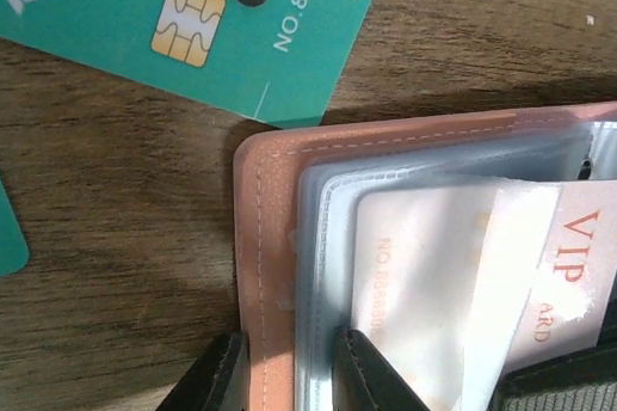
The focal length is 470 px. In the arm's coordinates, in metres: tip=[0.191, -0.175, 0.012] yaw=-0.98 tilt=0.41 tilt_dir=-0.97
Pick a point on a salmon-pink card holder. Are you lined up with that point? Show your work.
Salmon-pink card holder: at (265, 257)
Spot straight below the gripper: (290, 358)
Offset right in the picture ≈ -0.003 m
Offset up in the picture ≈ 0.024 m
Picture right, in the arm's axes = (cos(yaw), sin(yaw)) = (cos(-0.98), sin(-0.98)) = (0.557, -0.830)
Picture up, in the arm's axes = (-sin(yaw), cos(yaw)) = (0.830, 0.557)
Move = offset right × picture right + offset up × picture up = -0.003 × (0.557, -0.830) + 0.024 × (0.830, 0.557) = (0.018, 0.016) m
New position = tip + move = (0.191, -0.175) + (0.018, 0.016) = (0.209, -0.159) m
Distance to move = √(0.018² + 0.016²) = 0.024 m
Lined up (within 0.02 m)? 0.024 ≥ 0.02, so no
